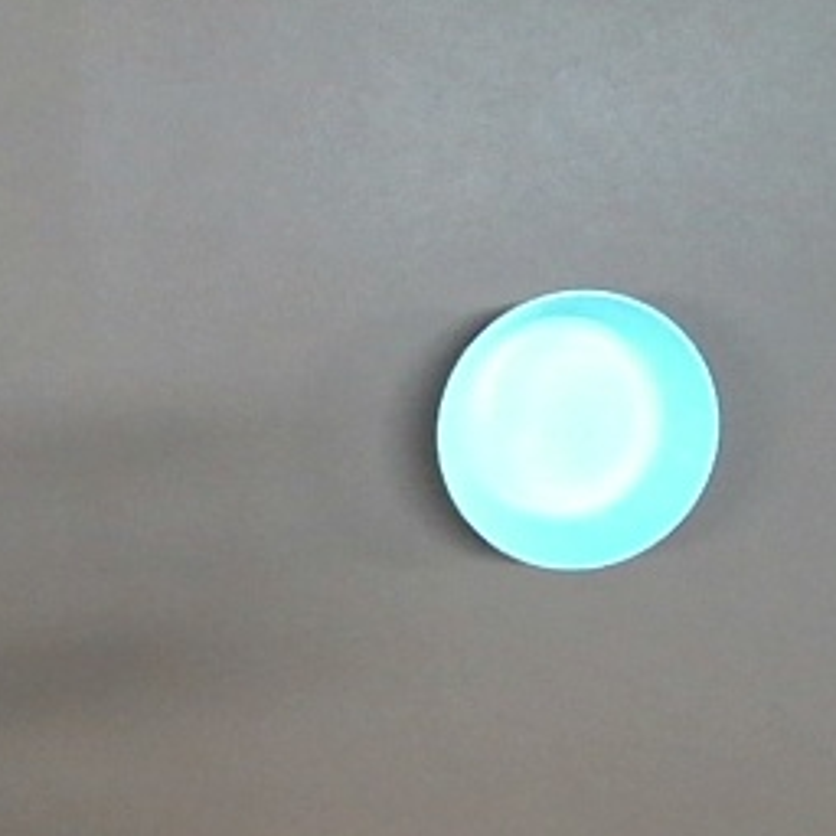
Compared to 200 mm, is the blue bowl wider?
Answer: No
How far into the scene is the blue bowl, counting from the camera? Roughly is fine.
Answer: I'd estimate 581 mm.
